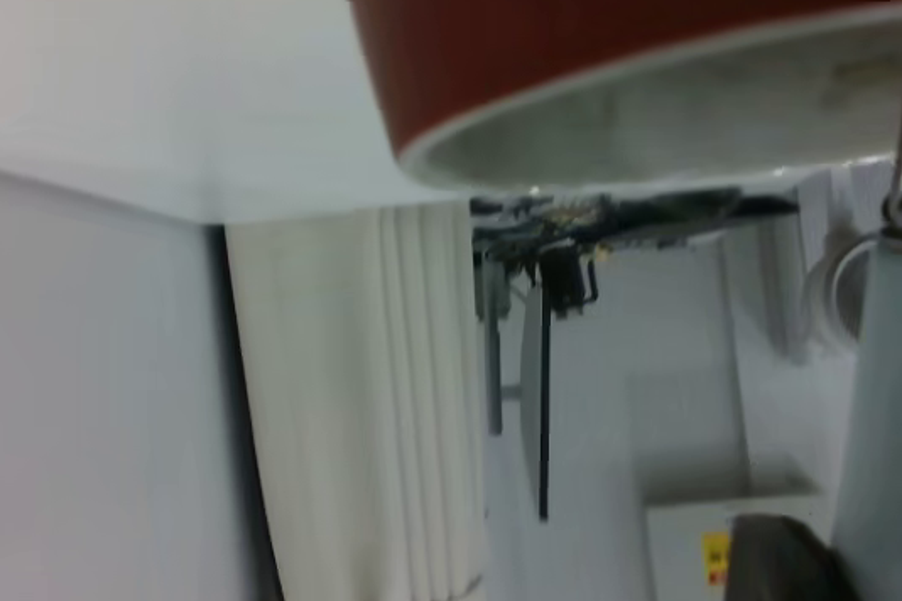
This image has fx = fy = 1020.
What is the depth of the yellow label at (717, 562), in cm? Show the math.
True span ≈ 12.2 cm
Edge pixels: (717, 532), (717, 584)
Span in pixels = 584 - 532 = 52 px
Distance from the camera = focal length · true span / span in pixels = 1020 · 12.2 / 52 = 239.3 cm
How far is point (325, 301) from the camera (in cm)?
72.6
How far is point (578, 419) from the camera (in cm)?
252.1
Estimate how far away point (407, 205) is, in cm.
74.1
